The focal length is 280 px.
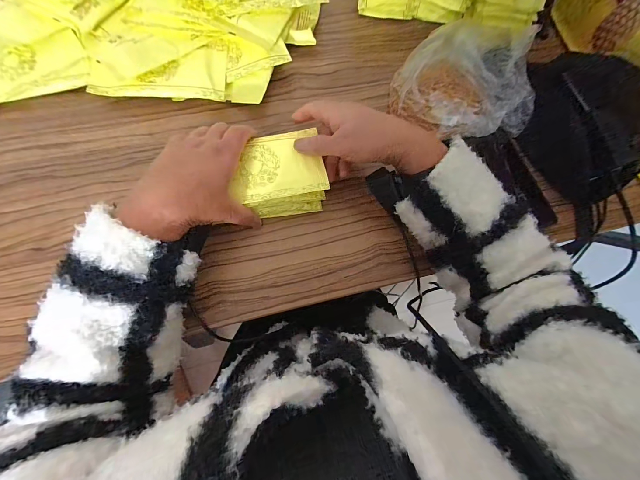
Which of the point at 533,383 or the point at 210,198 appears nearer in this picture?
the point at 533,383

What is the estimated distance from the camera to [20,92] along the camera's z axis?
36.7 centimetres

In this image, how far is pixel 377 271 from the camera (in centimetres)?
35.9

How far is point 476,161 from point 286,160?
20.6 cm

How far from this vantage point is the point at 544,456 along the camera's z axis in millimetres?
143

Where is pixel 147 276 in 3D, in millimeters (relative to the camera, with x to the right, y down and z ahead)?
(-144, 30, 232)

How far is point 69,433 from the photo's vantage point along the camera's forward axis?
20.9cm

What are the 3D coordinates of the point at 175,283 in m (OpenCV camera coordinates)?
(-0.132, 0.040, 0.255)

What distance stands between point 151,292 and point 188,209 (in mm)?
78

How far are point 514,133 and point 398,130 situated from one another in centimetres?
23.2

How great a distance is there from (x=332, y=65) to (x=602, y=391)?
0.469 meters

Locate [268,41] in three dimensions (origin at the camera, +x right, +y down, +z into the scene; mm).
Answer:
(-74, -286, 400)

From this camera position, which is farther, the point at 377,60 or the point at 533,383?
the point at 377,60

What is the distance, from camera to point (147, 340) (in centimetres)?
24.8

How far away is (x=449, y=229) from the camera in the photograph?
0.287 m

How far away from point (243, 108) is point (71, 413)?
0.383 meters

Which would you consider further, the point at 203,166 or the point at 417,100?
the point at 417,100

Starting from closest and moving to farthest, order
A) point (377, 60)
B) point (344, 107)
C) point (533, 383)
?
point (533, 383), point (344, 107), point (377, 60)

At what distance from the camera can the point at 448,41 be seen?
0.399m

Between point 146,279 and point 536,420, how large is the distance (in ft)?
0.930

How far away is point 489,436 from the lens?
16.1 centimetres

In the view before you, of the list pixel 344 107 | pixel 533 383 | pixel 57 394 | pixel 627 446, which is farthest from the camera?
pixel 344 107

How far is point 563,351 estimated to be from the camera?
0.688 ft
